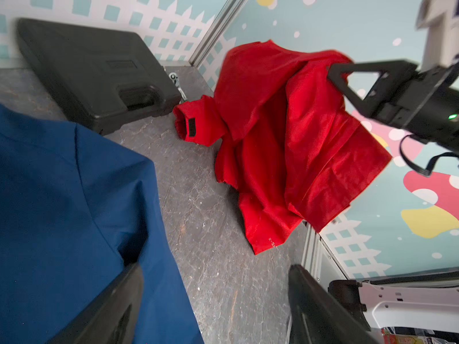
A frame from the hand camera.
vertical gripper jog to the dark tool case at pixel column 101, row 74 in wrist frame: Up by 7.1 cm.
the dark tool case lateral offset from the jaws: Left by 19.9 cm.
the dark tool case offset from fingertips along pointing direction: 31.1 cm.
